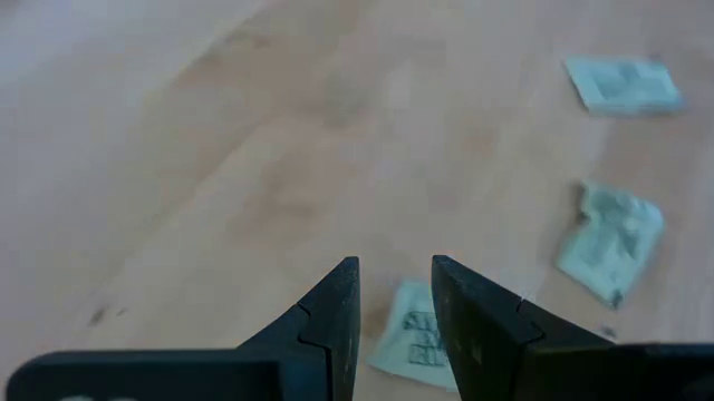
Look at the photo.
Which of the two, the sachet near (x=415, y=345) or the spot at (x=595, y=139), is further from the camera? Answer in a sentence. -> Of the sachet near (x=415, y=345) and the spot at (x=595, y=139), the camera is farther from the spot at (x=595, y=139).
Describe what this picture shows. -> A black two-fingered gripper is above a pale wood-toned surface with three small, light blue-green packets with dark markings on it.
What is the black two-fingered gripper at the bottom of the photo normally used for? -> It is normally used for grasping and picking up objects.
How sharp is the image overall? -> The image is rather blurry, with the surface and the things lying on it looking soft.
